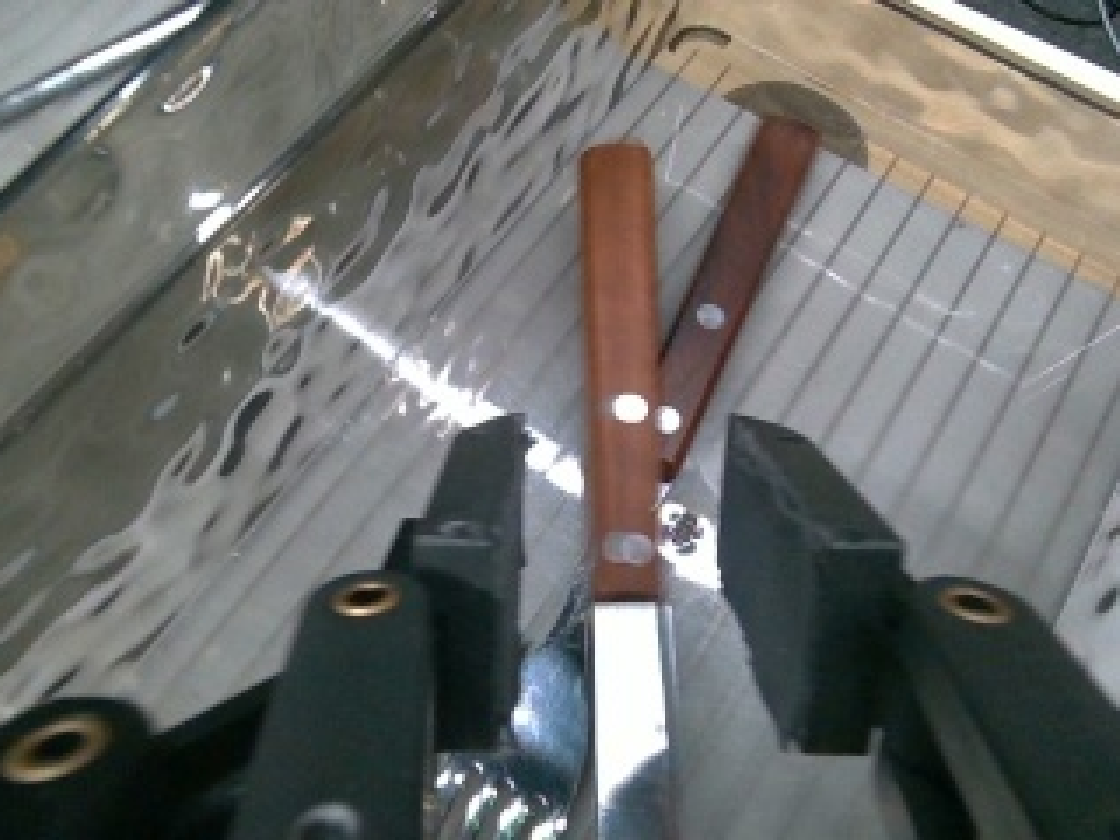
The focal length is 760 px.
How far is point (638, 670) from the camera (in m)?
0.142
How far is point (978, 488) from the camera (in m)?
0.166
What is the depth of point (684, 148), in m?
0.197
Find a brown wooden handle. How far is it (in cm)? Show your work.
Location: (617, 257)
Endpoints: (616, 145), (627, 599)
Size in pixels = √((627 - 616)² + (599 - 145)²) = 454 px
Actual size ≈ 9.6 cm
Depth = focal length × actual size / size in pixels = 760 × 9.6 / 454 = 16.1 cm
